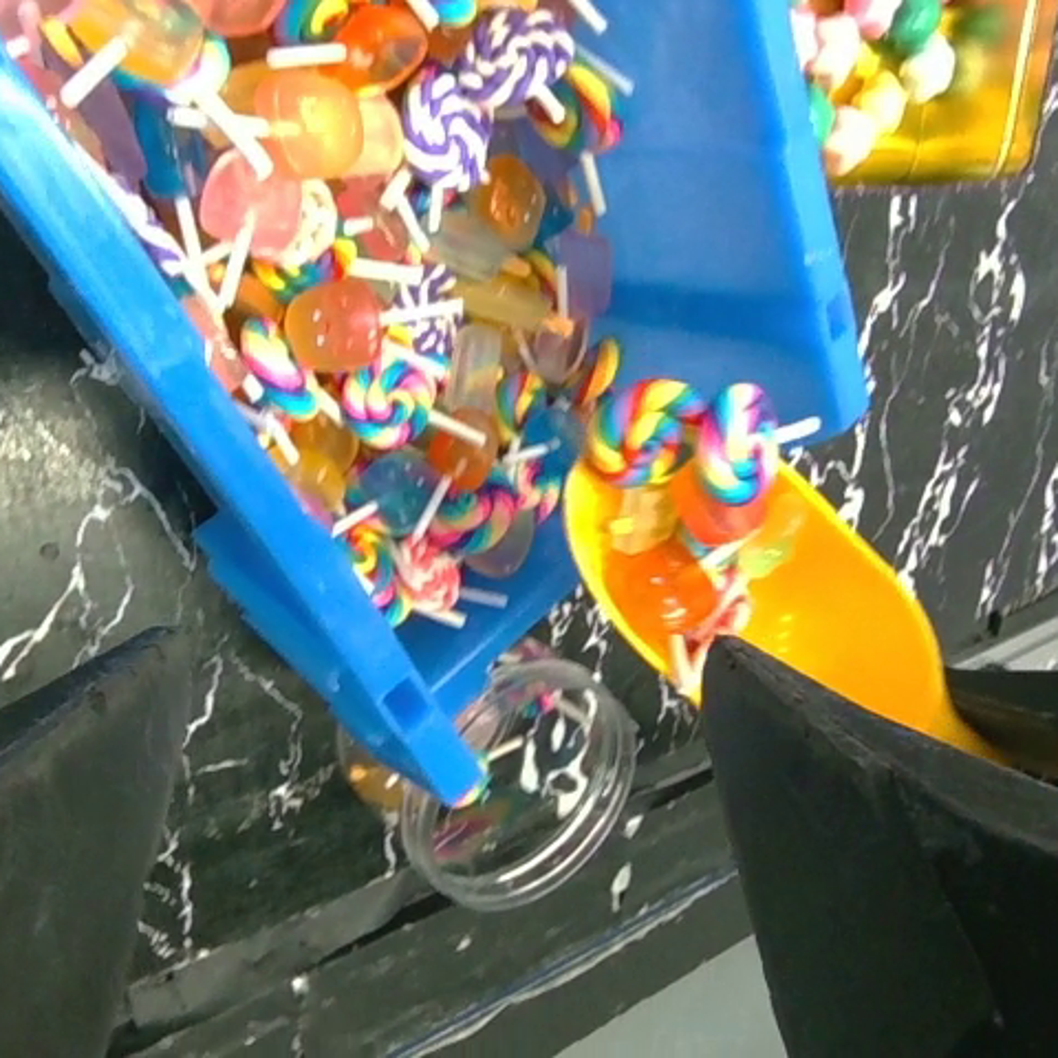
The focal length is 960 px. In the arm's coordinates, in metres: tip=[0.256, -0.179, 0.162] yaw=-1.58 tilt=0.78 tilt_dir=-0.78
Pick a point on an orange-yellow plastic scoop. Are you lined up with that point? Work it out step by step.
Orange-yellow plastic scoop: at (840, 622)
Where the gripper would land if lowered vertically: (342, 584)
Gap right in the image: about 0.136 m
Gap up in the image: about -0.037 m
Image right, in the arm's axes = (cos(yaw), sin(yaw)) = (cos(-1.58), sin(-1.58)) = (-0.009, -1.000)
Image up, in the arm's axes = (-sin(yaw), cos(yaw)) = (1.000, -0.009)
Move = gap right * image right + gap up * image up = 0.136 * (-0.009, -1.000) + (-0.037) * (1.000, -0.009) = (-0.038, -0.136) m
Goal = tip + move = (0.256, -0.179) + (-0.038, -0.136) = (0.218, -0.315) m
Length of the move = sqrt((-0.038)^2 + (-0.136)^2) = 0.141 m
Lined up (within 0.02 m)? 0.141 >= 0.02, so no
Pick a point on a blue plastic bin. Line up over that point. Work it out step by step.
Blue plastic bin: at (730, 307)
Where the gripper would land if lowered vertically: (342, 584)
Gap right in the image: about 0.129 m
Gap up in the image: about 0.039 m
Image right, in the arm's axes = (cos(yaw), sin(yaw)) = (cos(-1.58), sin(-1.58)) = (-0.009, -1.000)
Image up, in the arm's axes = (-sin(yaw), cos(yaw)) = (1.000, -0.009)
Move = gap right * image right + gap up * image up = 0.129 * (-0.009, -1.000) + 0.039 * (1.000, -0.009) = (0.038, -0.129) m
Goal = tip + move = (0.256, -0.179) + (0.038, -0.129) = (0.294, -0.308) m
Length of the move = sqrt(0.038^2 + (-0.129)^2) = 0.134 m
Lined up to begin with (within 0.02 m)? 0.134 >= 0.02, so no
